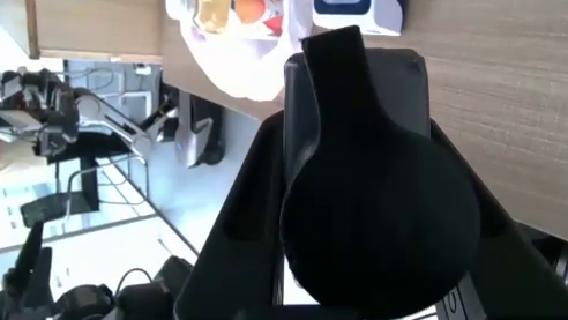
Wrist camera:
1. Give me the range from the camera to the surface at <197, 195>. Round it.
264 centimetres.
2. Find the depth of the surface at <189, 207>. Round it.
276 centimetres.
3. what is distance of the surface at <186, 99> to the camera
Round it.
208 centimetres.
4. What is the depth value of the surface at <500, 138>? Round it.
33 centimetres.
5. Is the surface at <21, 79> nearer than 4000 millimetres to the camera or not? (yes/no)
Yes.
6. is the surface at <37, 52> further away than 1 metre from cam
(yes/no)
No.
